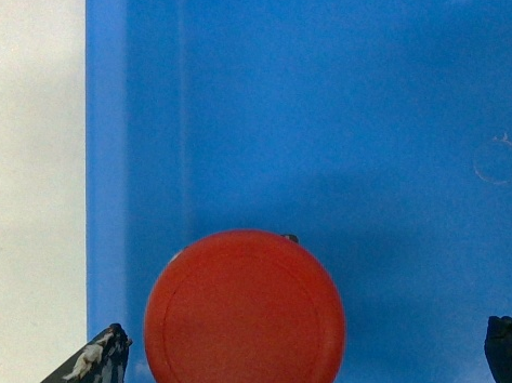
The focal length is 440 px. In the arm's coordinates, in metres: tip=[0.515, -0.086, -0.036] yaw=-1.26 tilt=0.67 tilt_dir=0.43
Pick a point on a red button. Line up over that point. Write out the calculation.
Red button: at (245, 331)
Spot straight below the gripper: (309, 335)
Offset right in the image ~ -0.012 m
Offset up in the image ~ 0.003 m
Image right, in the arm's axes = (cos(yaw), sin(yaw)) = (cos(-1.26), sin(-1.26)) = (0.306, -0.952)
Image up, in the arm's axes = (-sin(yaw), cos(yaw)) = (0.952, 0.306)
Move = offset right * image right + offset up * image up = -0.012 * (0.306, -0.952) + 0.003 * (0.952, 0.306) = (-0.001, 0.012) m
New position = tip + move = (0.515, -0.086) + (-0.001, 0.012) = (0.514, -0.074) m
Length of the move = sqrt((-0.001)**2 + 0.012**2) = 0.012 m
Lined up before the move (within 0.02 m)? 0.012 < 0.02, so yes
